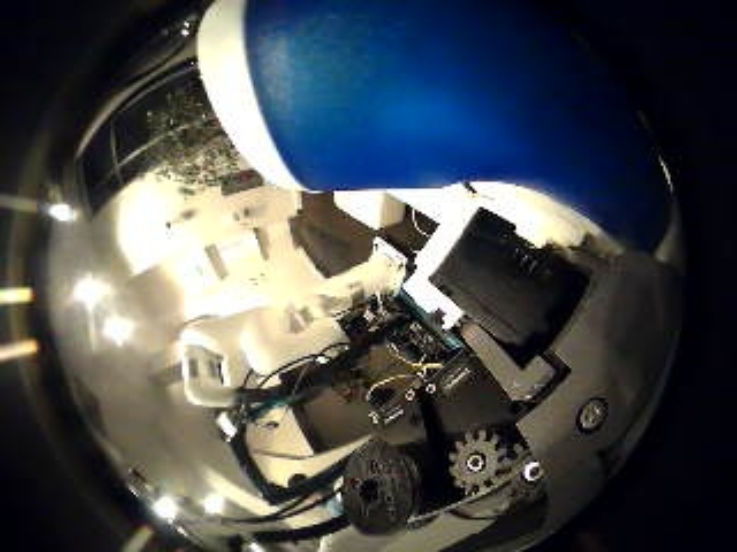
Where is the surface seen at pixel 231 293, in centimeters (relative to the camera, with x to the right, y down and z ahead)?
(-299.4, 49.7, 328.9)

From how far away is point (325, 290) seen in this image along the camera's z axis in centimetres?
41.6

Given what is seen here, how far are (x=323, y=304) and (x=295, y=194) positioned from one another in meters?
3.233

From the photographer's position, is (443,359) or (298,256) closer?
(443,359)

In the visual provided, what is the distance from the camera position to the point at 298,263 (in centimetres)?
379.1

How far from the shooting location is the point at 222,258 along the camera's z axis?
110.74 inches

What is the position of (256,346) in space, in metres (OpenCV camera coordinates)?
(-0.199, 0.137, 0.272)

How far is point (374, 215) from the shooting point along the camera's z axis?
1123 mm

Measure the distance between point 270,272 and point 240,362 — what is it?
3.715 m

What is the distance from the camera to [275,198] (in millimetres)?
2766

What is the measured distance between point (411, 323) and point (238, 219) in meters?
3.242

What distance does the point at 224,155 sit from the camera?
1.314m

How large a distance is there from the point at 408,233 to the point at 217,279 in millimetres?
3784

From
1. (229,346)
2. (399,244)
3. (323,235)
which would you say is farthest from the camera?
(323,235)

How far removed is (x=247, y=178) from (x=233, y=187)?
10.40 inches

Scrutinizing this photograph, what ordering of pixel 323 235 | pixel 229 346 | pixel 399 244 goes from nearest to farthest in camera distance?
pixel 229 346 < pixel 399 244 < pixel 323 235

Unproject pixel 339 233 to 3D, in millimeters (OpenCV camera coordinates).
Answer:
(-386, -555, 2537)

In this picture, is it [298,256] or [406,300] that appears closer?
[406,300]

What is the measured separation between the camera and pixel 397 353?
31.92 inches

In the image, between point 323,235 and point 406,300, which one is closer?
point 406,300

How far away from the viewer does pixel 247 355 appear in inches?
10.57

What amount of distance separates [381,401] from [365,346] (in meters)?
0.822

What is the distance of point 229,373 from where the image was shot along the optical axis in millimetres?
278
